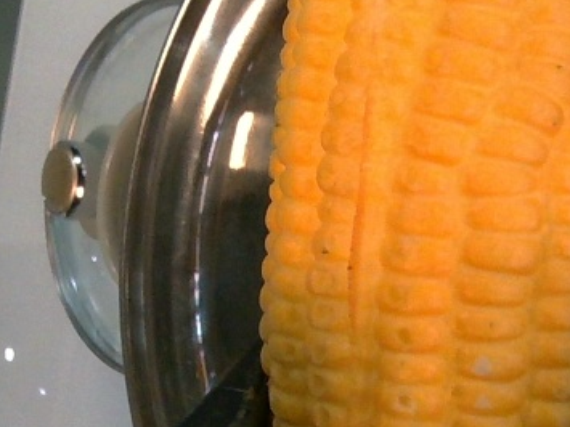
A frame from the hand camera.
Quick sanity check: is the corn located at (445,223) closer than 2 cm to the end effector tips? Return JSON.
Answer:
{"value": false}
